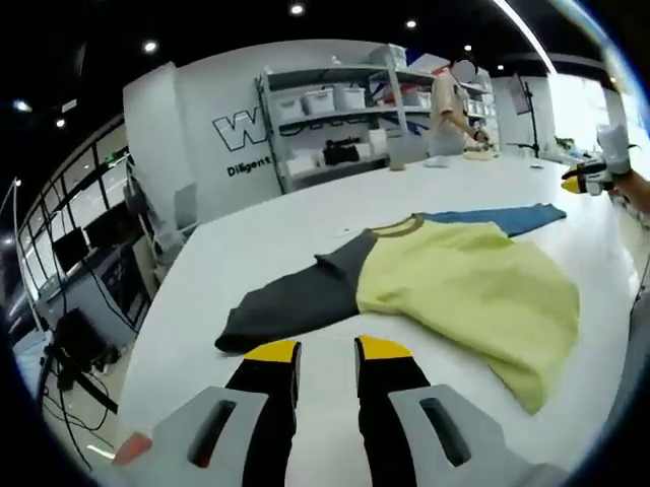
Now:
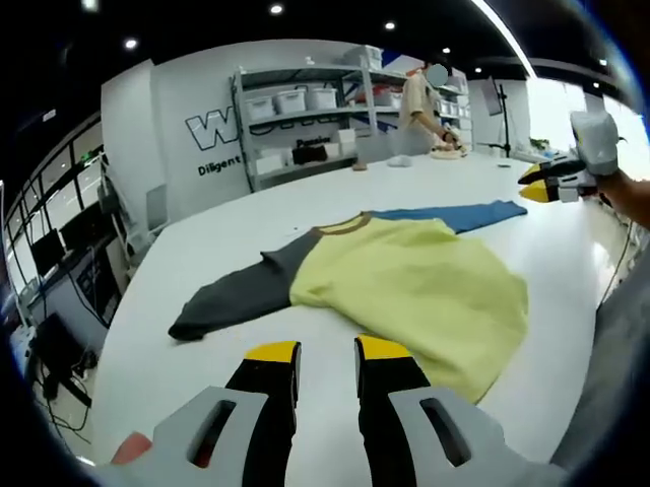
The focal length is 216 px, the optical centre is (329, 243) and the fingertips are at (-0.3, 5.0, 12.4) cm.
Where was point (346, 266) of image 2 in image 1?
[412, 271]
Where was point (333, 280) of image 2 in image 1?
[401, 286]
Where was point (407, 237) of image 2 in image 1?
[464, 241]
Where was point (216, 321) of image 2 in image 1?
[274, 330]
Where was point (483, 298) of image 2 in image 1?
[546, 303]
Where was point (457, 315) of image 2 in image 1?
[525, 320]
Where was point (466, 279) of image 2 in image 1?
[529, 284]
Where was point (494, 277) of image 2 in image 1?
[553, 281]
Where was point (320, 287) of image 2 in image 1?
[388, 294]
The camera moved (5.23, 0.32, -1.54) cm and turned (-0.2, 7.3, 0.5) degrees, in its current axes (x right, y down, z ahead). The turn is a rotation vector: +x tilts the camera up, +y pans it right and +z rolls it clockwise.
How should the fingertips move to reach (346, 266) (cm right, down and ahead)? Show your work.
Match in image 1: (412, 271)
Lens distortion: too large to triangulate
Depth by eye: about 29.8 cm
Right of the camera = (x - centre x) * depth / focal length = (346 - 329) * 29.8 / 216 = 2.3 cm
Down from the camera = (y - centre y) * depth / focal length = (266 - 243) * 29.8 / 216 = 3.2 cm
From the fingertips = (right, down, depth) - fingertips = (2.3, 3.2, 29.8) - (-0.3, 5.0, 12.4) = (2.6, -1.8, 17.4) cm
Is that point where the fingertips would close? no
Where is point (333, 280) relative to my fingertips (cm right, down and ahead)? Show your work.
Match in image 1: (401, 286)
Lens distortion: too large to triangulate
Depth by eye: about 27.5 cm
Right of the camera = (x - centre x) * depth / focal length = (333 - 329) * 27.5 / 216 = 0.5 cm
Down from the camera = (y - centre y) * depth / focal length = (280 - 243) * 27.5 / 216 = 4.7 cm
From the fingertips = (right, down, depth) - fingertips = (0.5, 4.7, 27.5) - (-0.3, 5.0, 12.4) = (0.8, -0.3, 15.1) cm
Is that point where the fingertips would close? no
